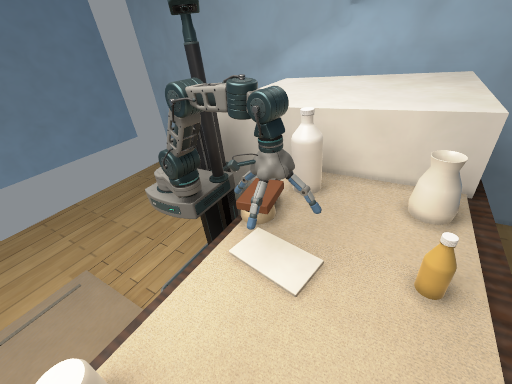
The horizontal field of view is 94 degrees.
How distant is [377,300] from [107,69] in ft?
18.26

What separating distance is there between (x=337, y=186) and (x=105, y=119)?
5.03 meters

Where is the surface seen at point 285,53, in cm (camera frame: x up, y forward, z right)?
(123.7, 215.2, 26.4)

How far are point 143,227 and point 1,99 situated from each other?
314.6 cm

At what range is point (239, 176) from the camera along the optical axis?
143.8 cm

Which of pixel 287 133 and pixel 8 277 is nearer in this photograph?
pixel 287 133

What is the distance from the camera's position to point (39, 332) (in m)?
1.53

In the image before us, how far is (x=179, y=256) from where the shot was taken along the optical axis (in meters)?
2.00

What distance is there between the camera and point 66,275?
195.1 centimetres

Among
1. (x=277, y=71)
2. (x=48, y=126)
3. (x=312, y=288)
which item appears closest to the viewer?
(x=312, y=288)

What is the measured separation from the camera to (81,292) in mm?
1766

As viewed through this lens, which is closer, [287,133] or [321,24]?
[287,133]

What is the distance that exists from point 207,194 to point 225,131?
46.8 cm

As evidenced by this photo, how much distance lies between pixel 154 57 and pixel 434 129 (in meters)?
3.18

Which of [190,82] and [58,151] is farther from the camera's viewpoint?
[58,151]

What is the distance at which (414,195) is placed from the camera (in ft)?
2.57

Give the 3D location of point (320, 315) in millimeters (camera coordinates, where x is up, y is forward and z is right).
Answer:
(-282, 550, 147)

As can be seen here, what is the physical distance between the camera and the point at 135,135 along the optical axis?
5.19 m

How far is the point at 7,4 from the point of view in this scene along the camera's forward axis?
10.756ft

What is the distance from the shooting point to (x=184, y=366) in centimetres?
48.9

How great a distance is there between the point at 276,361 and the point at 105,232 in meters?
2.45

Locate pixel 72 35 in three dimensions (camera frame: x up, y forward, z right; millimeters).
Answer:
(2561, 3941, -3003)

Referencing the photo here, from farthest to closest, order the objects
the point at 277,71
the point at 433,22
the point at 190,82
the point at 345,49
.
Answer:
the point at 277,71 → the point at 345,49 → the point at 433,22 → the point at 190,82
